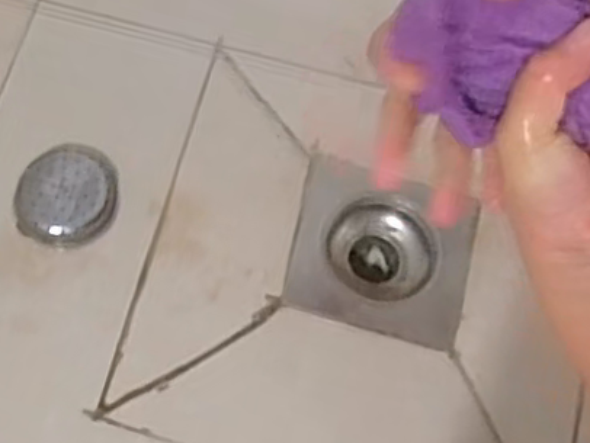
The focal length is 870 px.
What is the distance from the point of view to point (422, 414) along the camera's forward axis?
0.609 metres

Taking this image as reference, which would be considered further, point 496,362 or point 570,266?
point 496,362

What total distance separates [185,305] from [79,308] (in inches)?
2.92

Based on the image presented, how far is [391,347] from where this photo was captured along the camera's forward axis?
625mm

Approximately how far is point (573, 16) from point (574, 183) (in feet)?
0.234

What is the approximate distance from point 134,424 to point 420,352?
0.204 metres

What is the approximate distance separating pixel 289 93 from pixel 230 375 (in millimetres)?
230

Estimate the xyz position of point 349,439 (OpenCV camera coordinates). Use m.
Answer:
(0.034, 0.144, 0.594)

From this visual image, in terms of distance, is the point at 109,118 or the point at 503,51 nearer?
the point at 503,51

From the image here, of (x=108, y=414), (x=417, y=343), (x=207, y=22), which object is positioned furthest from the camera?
(x=207, y=22)

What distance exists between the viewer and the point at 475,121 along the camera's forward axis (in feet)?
1.349

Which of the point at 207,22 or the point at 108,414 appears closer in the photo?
the point at 108,414

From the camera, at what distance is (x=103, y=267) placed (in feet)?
1.995

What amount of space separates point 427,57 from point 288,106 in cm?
31.2

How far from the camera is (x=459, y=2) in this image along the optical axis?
1.308 feet

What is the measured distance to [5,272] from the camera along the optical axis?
0.598 m

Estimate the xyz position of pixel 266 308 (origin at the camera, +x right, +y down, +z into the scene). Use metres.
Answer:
(-0.021, 0.061, 0.617)

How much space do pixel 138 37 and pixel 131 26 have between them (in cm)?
1.1

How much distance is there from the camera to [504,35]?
0.400 meters

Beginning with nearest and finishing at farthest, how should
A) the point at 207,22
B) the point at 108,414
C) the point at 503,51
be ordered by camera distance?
the point at 503,51 → the point at 108,414 → the point at 207,22

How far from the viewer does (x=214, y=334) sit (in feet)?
1.975

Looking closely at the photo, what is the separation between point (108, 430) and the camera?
1.868 ft

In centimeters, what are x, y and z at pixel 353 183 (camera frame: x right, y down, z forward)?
(4.2, -2.9, 66.9)
